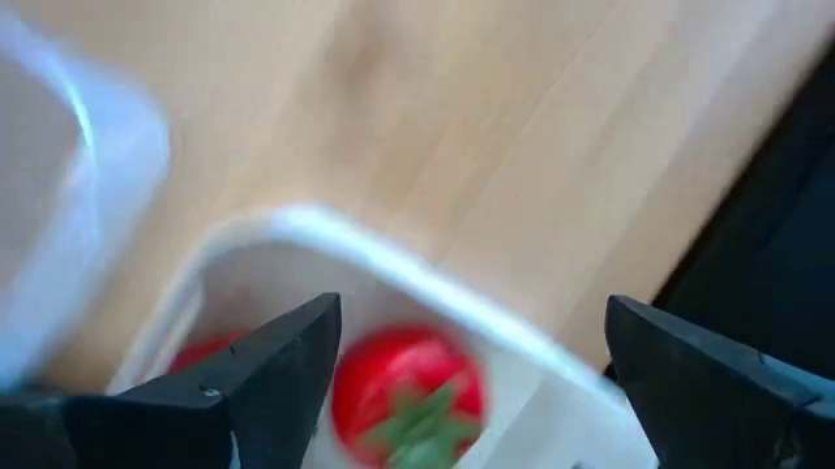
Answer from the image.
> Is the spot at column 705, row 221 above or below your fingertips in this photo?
The spot at column 705, row 221 appears above the fingertips in the photo.
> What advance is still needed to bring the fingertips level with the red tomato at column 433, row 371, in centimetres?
Estimated 6.7 cm.
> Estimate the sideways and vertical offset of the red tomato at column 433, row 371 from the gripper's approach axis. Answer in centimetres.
Move the gripper 0.5 cm to the left and 7.0 cm down.
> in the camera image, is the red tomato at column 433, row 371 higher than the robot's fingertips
No.
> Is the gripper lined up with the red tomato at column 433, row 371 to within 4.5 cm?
no
